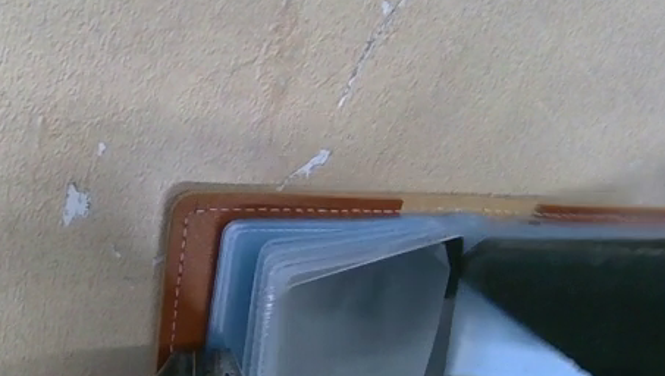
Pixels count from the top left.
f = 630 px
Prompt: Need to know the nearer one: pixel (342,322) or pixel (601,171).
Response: pixel (342,322)

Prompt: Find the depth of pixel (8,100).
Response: about 0.110 meters

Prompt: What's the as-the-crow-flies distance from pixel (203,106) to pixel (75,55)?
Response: about 0.027 meters

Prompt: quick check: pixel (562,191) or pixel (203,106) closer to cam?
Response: pixel (203,106)

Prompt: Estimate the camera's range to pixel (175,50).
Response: about 0.123 meters

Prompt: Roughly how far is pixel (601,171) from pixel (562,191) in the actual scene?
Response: about 0.014 meters

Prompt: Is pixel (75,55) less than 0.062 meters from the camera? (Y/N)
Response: N

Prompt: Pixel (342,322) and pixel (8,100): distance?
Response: about 0.092 meters

